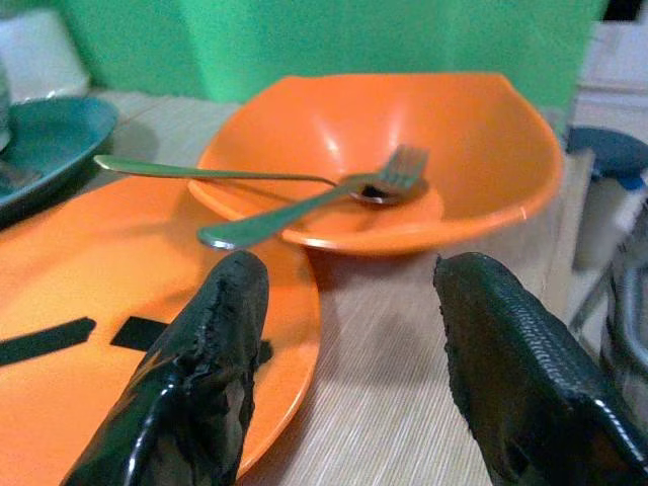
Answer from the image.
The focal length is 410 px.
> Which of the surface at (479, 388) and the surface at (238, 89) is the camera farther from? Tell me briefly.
The surface at (238, 89) is further.
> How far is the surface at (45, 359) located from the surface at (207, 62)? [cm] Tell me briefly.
It's about 32.4 cm.
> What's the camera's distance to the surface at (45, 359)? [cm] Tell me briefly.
The camera is 19.4 cm from the surface at (45, 359).
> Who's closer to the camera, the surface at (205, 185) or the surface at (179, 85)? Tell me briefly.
Pretty sure it's the surface at (205, 185).
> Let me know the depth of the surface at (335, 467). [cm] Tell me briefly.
14.9 cm.
